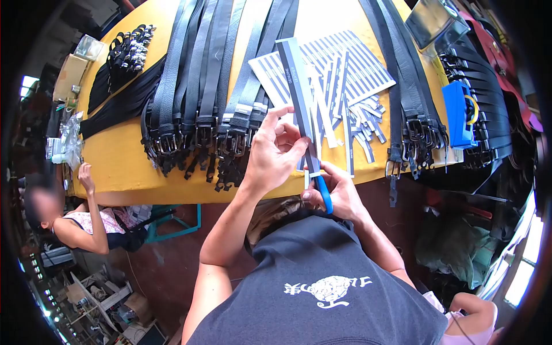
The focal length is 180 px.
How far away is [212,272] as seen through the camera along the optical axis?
10.97 inches

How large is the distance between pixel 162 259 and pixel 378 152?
2012 mm

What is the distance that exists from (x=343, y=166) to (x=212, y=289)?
379 millimetres

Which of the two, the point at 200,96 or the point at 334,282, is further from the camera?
the point at 200,96

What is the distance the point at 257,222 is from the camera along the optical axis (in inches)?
22.11

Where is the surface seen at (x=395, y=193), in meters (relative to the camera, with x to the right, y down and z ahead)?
(0.292, 0.042, 0.375)

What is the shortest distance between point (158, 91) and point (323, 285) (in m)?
0.589

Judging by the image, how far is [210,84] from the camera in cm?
40.3

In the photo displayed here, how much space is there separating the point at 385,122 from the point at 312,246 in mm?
352

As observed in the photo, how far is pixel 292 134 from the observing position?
26.6 cm

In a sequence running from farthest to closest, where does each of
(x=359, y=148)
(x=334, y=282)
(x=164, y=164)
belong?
(x=164, y=164), (x=359, y=148), (x=334, y=282)

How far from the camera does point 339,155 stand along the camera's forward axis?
0.402 meters

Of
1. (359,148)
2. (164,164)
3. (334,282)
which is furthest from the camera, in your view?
(164,164)

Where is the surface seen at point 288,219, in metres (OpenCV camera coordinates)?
(0.030, 0.131, 0.535)

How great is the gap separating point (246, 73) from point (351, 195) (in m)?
0.366

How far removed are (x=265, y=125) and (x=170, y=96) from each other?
0.340 meters

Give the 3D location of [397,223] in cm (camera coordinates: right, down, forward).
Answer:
(117.9, 45.8, 142.8)

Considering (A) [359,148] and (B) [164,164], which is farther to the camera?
(B) [164,164]

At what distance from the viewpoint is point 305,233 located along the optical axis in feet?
1.301

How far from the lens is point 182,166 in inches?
18.13

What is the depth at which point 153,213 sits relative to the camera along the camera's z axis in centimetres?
83.0

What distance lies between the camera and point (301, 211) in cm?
54.3
